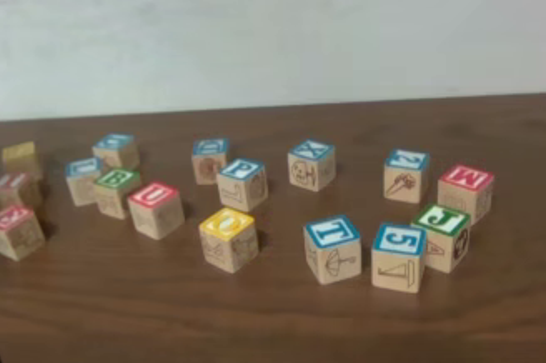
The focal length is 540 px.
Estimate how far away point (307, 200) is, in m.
0.44
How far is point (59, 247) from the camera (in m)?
0.43
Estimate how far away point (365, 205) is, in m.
0.43
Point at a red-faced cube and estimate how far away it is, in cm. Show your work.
Location: (466, 183)
Opposite edges: (438, 185), (490, 201)
Apparent span = √((490 - 438)² + (201 - 185)²) = 54 px
Physical span ≈ 4.0 cm
Depth = focal length × physical span / apparent span = 540 × 4.0 / 54 = 40.0 cm
